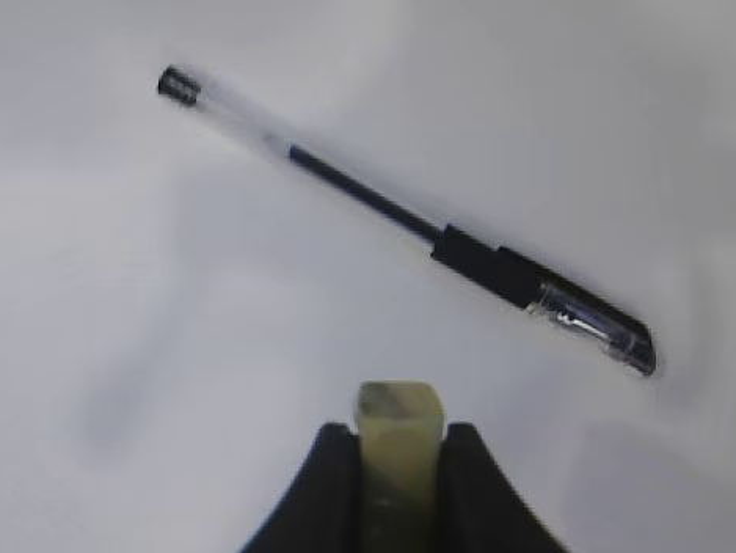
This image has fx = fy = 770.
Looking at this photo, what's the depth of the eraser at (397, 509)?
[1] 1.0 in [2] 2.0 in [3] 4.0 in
[3] 4.0 in
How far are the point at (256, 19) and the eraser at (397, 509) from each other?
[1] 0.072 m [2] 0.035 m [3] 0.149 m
[3] 0.149 m
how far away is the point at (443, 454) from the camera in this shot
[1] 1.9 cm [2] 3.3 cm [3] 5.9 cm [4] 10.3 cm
[4] 10.3 cm
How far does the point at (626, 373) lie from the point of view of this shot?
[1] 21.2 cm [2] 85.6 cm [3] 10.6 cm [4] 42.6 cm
[1] 21.2 cm
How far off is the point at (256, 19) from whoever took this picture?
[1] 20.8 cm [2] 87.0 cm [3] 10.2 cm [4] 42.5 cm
[1] 20.8 cm
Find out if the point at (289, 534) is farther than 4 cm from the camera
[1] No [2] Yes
[2] Yes
